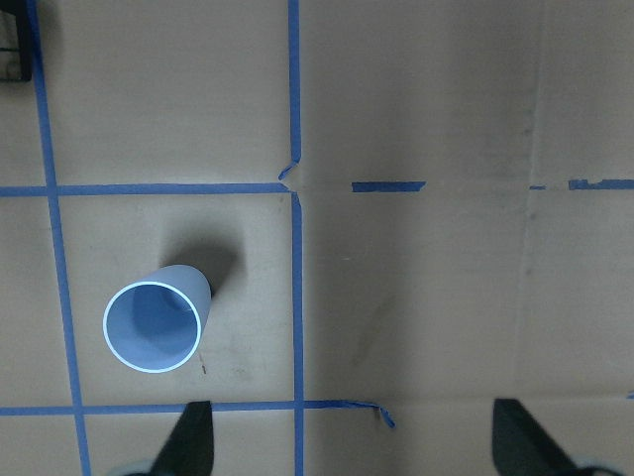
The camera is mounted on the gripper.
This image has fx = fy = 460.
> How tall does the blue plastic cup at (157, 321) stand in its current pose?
100 millimeters
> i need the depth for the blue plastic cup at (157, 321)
448 millimeters
